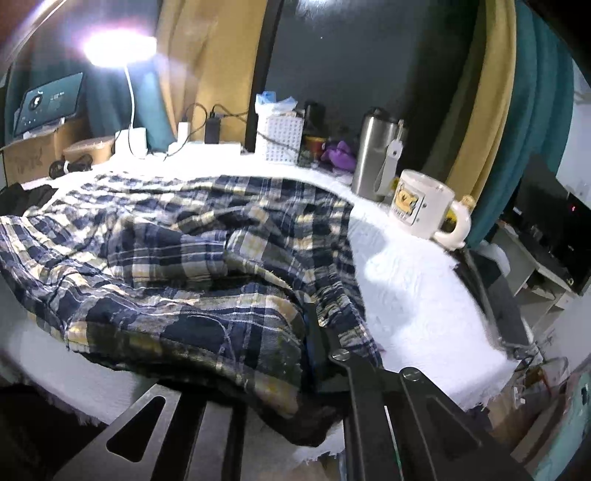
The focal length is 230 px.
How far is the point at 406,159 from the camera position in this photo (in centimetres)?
62.0

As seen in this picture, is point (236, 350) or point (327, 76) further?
point (327, 76)

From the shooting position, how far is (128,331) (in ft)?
0.224

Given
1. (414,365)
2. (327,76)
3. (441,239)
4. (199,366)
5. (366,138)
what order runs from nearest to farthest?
1. (199,366)
2. (414,365)
3. (441,239)
4. (366,138)
5. (327,76)

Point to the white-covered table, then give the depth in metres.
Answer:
[406,296], 0.210 metres

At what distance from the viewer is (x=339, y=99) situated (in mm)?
511

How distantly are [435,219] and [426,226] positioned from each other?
1.9cm

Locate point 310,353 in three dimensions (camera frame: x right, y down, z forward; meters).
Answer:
(0.007, 0.040, 0.086)

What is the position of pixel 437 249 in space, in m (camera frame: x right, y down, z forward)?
(0.220, -0.009, 0.299)

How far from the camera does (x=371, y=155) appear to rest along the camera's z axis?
357 millimetres

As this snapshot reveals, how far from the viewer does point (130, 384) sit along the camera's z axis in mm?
101

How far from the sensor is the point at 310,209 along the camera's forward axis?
0.256 metres

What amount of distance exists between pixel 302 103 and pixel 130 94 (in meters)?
0.471

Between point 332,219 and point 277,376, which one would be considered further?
point 332,219

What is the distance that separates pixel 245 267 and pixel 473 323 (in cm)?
24.4

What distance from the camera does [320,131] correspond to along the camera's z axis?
56.7cm

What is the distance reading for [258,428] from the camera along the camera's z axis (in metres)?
0.107

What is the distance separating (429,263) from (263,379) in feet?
0.901
